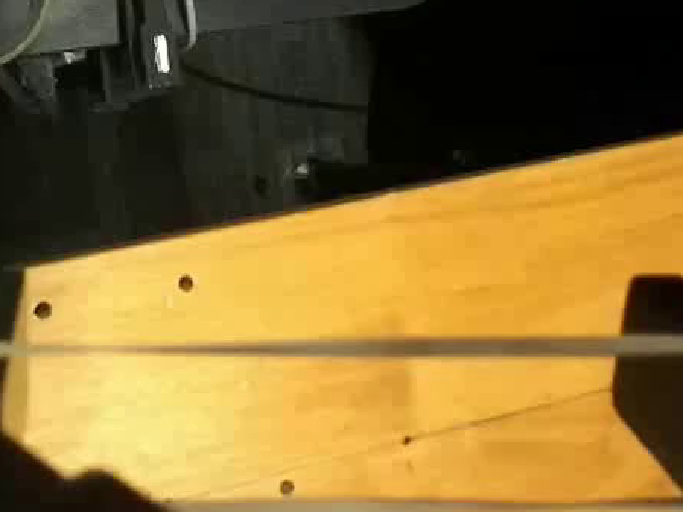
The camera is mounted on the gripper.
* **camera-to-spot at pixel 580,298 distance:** 69.9 cm
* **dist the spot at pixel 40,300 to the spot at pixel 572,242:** 31.4 cm
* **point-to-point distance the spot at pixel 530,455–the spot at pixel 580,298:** 9.7 cm
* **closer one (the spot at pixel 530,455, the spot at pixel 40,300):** the spot at pixel 40,300
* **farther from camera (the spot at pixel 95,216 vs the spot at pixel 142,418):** the spot at pixel 95,216
